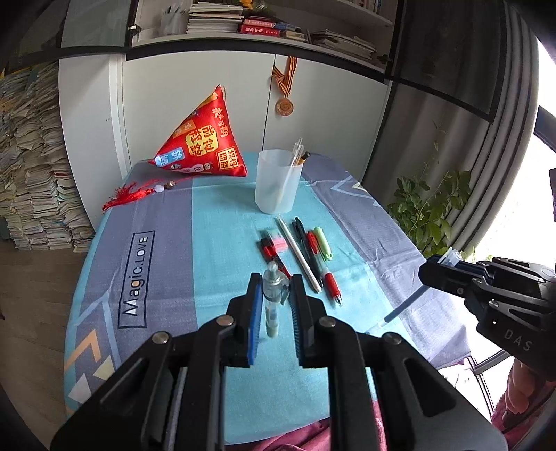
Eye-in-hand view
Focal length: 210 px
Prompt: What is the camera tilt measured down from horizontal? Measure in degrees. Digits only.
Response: 40

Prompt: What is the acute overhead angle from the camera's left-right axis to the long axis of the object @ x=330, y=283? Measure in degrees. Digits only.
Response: 78

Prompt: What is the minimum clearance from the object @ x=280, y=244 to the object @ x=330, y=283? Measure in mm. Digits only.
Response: 36

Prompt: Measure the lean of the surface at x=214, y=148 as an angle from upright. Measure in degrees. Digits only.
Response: 15

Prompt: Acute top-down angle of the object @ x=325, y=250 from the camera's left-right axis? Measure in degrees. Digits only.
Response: 80

